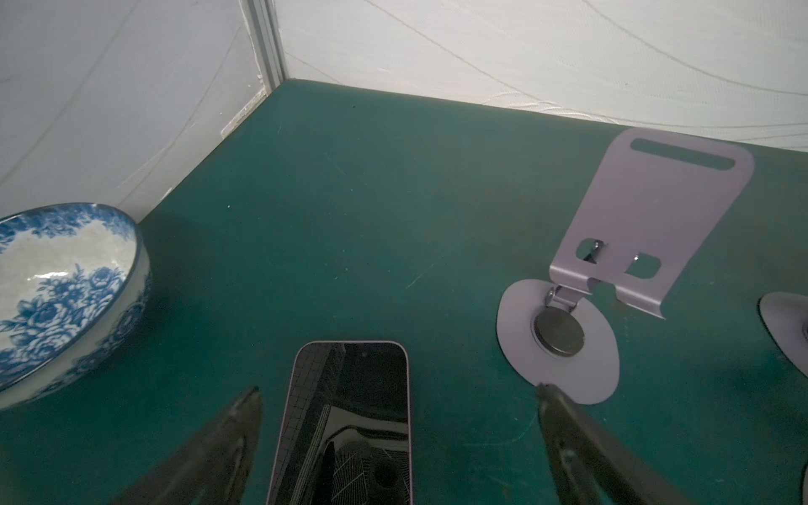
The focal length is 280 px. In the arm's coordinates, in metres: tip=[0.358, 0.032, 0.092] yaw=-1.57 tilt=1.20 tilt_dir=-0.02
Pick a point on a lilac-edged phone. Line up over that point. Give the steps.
Lilac-edged phone: pixel (349, 419)
Where the gripper would land: (394, 445)
Offset right in the picture ≈ -0.025 m
Offset up in the picture ≈ 0.011 m
Picture right, in the arm's axes = (cos(yaw), sin(yaw)) = (cos(-1.57), sin(-1.57)) = (0.001, -1.000)
Picture up, in the arm's axes = (-sin(yaw), cos(yaw)) = (1.000, 0.001)
Move = offset right · picture right + offset up · picture up = -0.025 · (0.001, -1.000) + 0.011 · (1.000, 0.001) = (0.011, 0.025) m
Goal = tip + move = (0.358, 0.032) + (0.011, 0.025) = (0.369, 0.057) m
Distance to move = √(0.011² + 0.025²) = 0.027 m
Lined up before moving (within 0.02 m)? 0.027 ≥ 0.02, so no
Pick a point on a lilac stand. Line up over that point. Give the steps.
Lilac stand: pixel (611, 262)
Where the gripper would land: (394, 445)
Offset right in the picture ≈ 0.119 m
Offset up in the picture ≈ 0.071 m
Picture right, in the arm's axes = (cos(yaw), sin(yaw)) = (cos(-1.57), sin(-1.57)) = (0.001, -1.000)
Picture up, in the arm's axes = (-sin(yaw), cos(yaw)) = (1.000, 0.001)
Move = offset right · picture right + offset up · picture up = 0.119 · (0.001, -1.000) + 0.071 · (1.000, 0.001) = (0.071, -0.119) m
Goal = tip + move = (0.358, 0.032) + (0.071, -0.119) = (0.429, -0.087) m
Distance to move = √(0.071² + (-0.119)²) = 0.139 m
Lined up before moving (within 0.02 m)? 0.139 ≥ 0.02, so no
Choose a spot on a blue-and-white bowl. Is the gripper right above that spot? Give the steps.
Blue-and-white bowl: pixel (65, 284)
Where the gripper would land: (394, 445)
Offset right in the picture ≈ -0.229 m
Offset up in the picture ≈ 0.085 m
Picture right, in the arm's axes = (cos(yaw), sin(yaw)) = (cos(-1.57), sin(-1.57)) = (0.001, -1.000)
Picture up, in the arm's axes = (-sin(yaw), cos(yaw)) = (1.000, 0.001)
Move = offset right · picture right + offset up · picture up = -0.229 · (0.001, -1.000) + 0.085 · (1.000, 0.001) = (0.085, 0.229) m
Goal = tip + move = (0.358, 0.032) + (0.085, 0.229) = (0.443, 0.261) m
Distance to move = √(0.085² + 0.229²) = 0.244 m
Lined up (within 0.02 m)? 0.244 ≥ 0.02, so no
